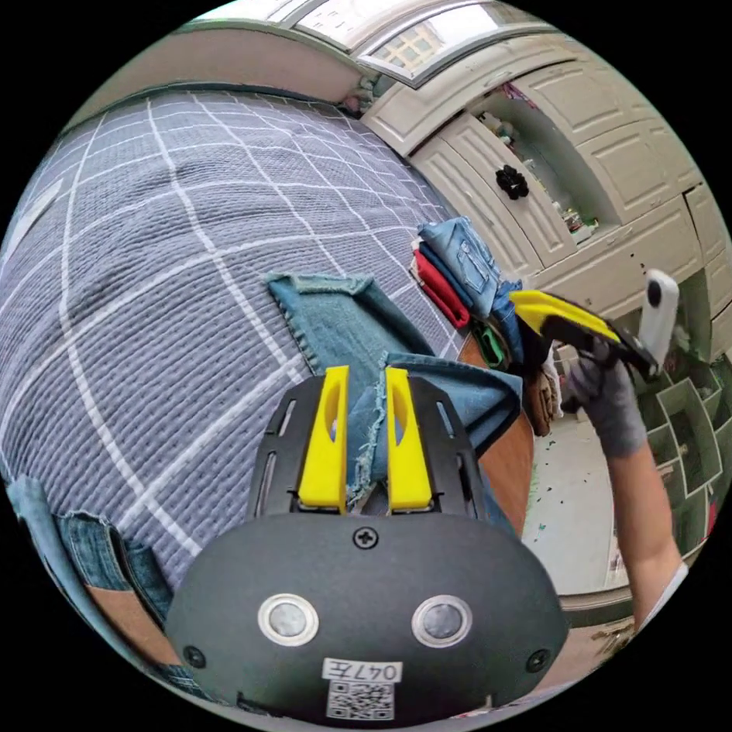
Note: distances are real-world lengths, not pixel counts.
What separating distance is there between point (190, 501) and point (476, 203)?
7.769 feet

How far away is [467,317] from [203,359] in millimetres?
891

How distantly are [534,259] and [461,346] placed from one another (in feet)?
5.022

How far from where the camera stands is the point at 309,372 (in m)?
0.382

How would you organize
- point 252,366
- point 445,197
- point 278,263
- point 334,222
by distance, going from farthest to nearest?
point 445,197 → point 334,222 → point 278,263 → point 252,366

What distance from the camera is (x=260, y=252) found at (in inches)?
15.54

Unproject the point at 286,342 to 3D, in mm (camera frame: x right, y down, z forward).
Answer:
(-141, -42, 375)

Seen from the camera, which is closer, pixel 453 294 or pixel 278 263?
pixel 278 263

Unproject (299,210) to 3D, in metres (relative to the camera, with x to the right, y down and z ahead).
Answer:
(-0.199, -0.463, 0.538)

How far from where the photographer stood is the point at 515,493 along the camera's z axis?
780 millimetres

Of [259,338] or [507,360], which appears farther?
[507,360]

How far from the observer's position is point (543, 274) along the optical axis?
4.836 ft

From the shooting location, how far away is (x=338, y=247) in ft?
1.956

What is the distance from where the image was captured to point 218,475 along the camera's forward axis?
9.33 inches

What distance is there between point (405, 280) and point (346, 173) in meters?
0.675

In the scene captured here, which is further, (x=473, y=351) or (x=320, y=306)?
(x=473, y=351)

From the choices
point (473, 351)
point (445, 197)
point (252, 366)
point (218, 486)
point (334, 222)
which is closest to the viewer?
point (218, 486)

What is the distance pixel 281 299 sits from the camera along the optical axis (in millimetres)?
374

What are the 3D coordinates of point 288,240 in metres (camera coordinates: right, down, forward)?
(-0.188, -0.304, 0.461)

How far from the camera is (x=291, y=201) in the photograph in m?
0.528

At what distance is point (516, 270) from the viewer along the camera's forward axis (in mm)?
1605

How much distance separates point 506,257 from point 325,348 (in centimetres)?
203.2

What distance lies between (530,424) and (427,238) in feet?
4.292
